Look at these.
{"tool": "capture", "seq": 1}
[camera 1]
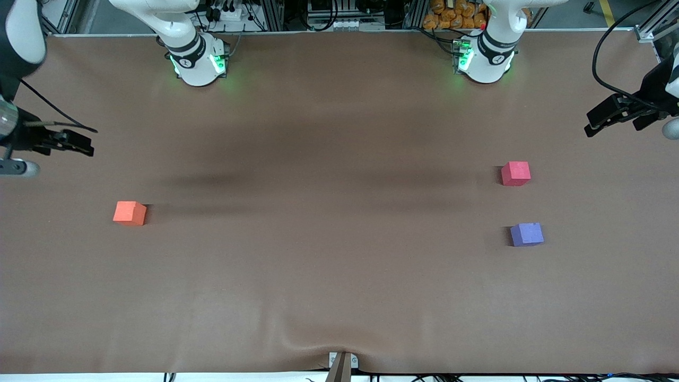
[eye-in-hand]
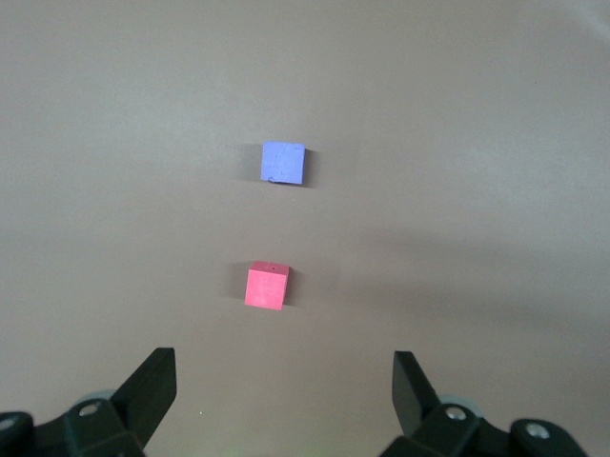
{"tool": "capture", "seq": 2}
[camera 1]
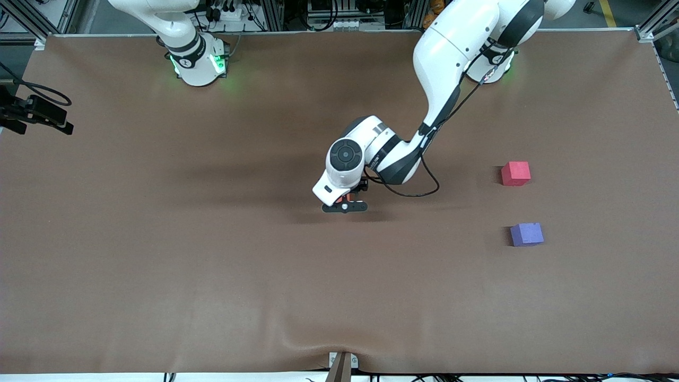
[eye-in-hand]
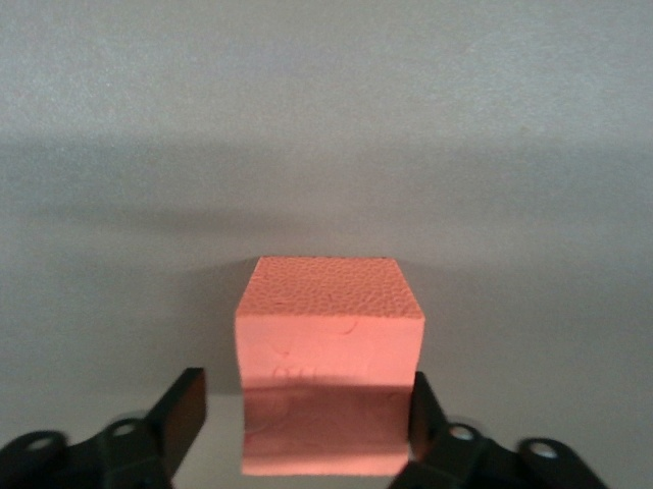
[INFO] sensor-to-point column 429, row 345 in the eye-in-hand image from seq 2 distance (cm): 18.6
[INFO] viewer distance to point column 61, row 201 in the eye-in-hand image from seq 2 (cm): 16.4
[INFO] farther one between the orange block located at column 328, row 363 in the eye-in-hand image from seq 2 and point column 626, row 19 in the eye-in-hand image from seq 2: point column 626, row 19 in the eye-in-hand image from seq 2
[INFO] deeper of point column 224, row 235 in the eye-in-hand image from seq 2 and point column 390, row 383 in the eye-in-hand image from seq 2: point column 224, row 235 in the eye-in-hand image from seq 2
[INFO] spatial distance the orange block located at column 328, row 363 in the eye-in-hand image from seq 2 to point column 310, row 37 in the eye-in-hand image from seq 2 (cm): 11.9
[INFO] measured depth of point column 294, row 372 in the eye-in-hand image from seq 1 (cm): 66.3
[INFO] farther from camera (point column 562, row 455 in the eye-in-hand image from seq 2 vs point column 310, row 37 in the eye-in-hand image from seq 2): point column 310, row 37 in the eye-in-hand image from seq 2
